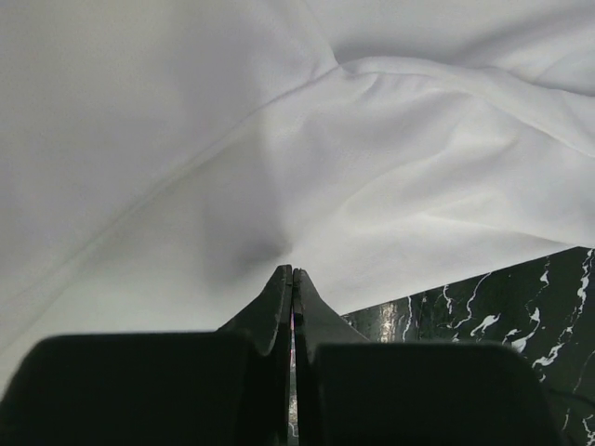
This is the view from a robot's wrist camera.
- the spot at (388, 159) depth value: 0.156 m.
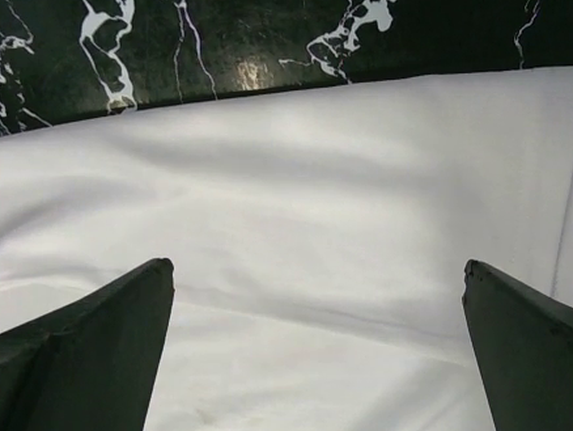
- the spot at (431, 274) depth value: 0.237 m.
